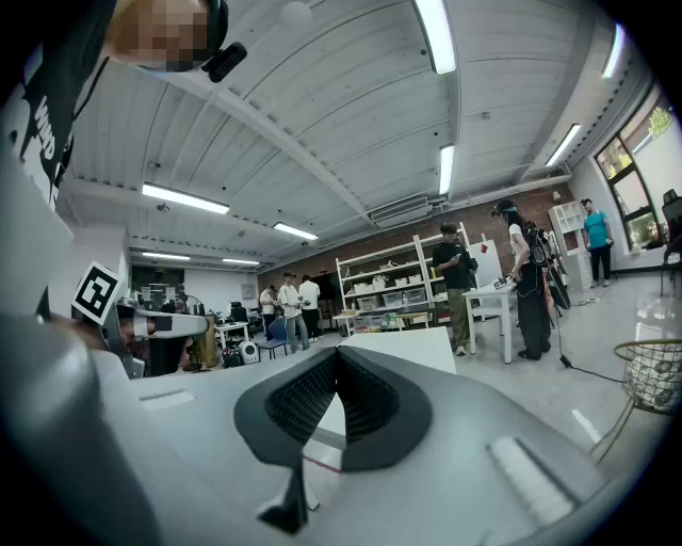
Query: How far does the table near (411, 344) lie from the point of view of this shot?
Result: 0.67 meters
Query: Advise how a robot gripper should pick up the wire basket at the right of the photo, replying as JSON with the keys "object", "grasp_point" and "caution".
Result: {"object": "wire basket on thin legs", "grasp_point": "the rim at the top", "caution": "Lift slowly and keep it upright so that it doesn't tip or bend."}
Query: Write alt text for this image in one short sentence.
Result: Fisheye view past a gripper's dark jaws into a busy, brightly lit workroom.
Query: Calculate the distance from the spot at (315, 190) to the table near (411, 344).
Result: 2.68 meters
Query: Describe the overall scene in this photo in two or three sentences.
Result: A wide-angle view shows a bright workshop-like room with a white beamed ceiling, long strip lights and a brick wall at the back. Several people stand around the room, some of them near white tables and a white shelving unit holding bins and other items. The dark jaws of a gripper fill the lower foreground.
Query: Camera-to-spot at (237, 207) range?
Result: 2.53 meters
